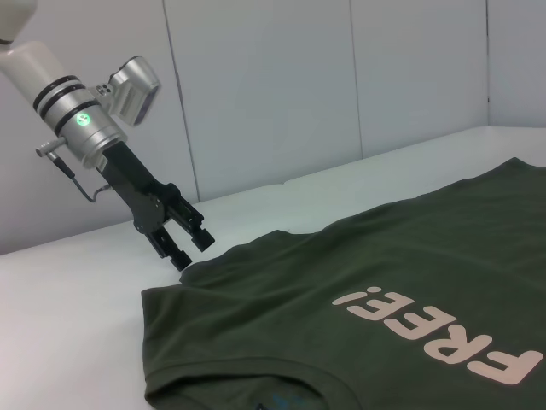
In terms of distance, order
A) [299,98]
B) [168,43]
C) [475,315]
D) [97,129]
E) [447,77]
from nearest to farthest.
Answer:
[475,315] < [97,129] < [168,43] < [299,98] < [447,77]

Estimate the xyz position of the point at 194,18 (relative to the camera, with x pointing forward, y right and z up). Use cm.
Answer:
(89.7, -14.3, 32.4)

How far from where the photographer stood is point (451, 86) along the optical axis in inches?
47.87

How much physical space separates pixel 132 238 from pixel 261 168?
324 millimetres

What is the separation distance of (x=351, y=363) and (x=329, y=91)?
30.26 inches

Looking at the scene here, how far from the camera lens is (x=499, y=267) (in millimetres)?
498

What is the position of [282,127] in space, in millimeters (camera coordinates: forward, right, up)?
(1017, 9, 156)

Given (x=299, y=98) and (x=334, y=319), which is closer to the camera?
(x=334, y=319)

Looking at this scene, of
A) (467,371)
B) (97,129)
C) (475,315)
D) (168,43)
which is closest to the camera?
(467,371)

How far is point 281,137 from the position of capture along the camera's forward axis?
102.1cm

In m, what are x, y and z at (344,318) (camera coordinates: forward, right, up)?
(0.438, 0.056, -0.094)

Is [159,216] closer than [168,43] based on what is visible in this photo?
Yes

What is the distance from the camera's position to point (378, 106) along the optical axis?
3.689ft

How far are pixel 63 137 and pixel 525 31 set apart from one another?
1.036 metres

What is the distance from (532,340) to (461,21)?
99.6cm

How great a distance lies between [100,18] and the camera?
826 mm

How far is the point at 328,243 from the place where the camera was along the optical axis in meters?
0.611

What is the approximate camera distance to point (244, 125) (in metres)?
0.977

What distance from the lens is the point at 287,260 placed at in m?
0.581

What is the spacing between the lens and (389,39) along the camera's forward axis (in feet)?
3.625

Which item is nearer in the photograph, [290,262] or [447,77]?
[290,262]

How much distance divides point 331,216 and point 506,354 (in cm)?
40.1

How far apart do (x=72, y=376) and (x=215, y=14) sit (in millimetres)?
682
